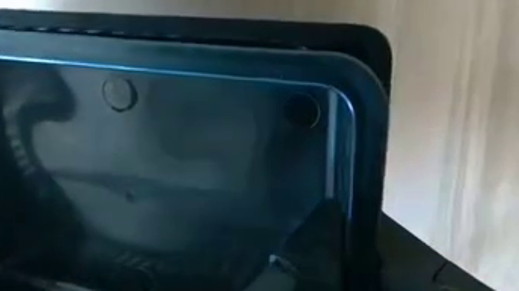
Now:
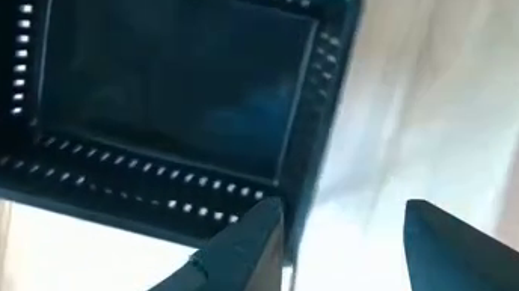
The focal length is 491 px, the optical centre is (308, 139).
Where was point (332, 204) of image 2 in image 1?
out of view
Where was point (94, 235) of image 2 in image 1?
out of view
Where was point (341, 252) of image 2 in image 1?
out of view
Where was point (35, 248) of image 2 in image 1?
out of view
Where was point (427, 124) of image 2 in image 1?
out of view
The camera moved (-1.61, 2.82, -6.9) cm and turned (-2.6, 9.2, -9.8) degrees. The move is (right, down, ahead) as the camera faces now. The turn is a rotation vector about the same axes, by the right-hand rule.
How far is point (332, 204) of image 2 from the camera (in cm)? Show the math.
Same point in image 1: out of view, so can't triangulate
Depth ≈ 30.4 cm
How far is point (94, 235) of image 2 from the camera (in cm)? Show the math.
Same point in image 1: out of view, so can't triangulate
Depth ≈ 32.0 cm
